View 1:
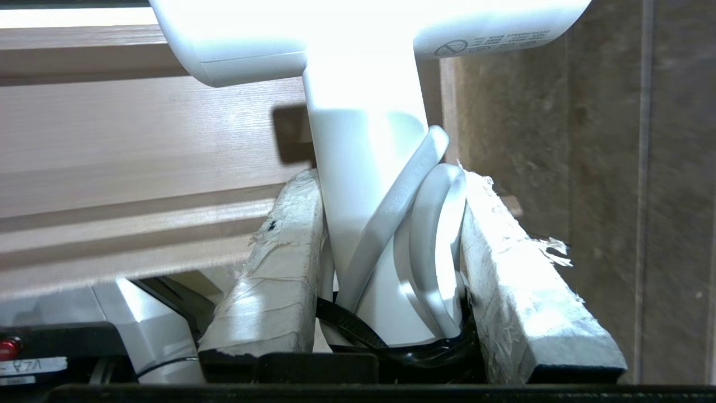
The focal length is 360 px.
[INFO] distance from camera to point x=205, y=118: 453 mm
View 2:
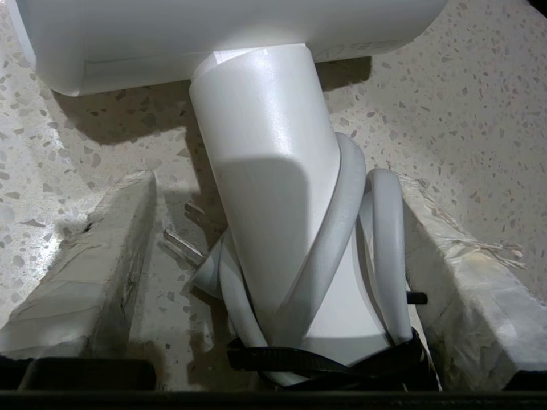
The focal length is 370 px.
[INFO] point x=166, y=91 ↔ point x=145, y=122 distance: 19 mm
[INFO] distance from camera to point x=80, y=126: 144 mm
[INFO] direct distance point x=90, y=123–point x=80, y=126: 5 mm
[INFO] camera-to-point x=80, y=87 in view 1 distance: 410 mm
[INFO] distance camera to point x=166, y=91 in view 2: 166 mm
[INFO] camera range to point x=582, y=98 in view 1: 320 mm
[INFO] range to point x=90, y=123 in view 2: 147 mm
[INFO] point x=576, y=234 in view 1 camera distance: 371 mm
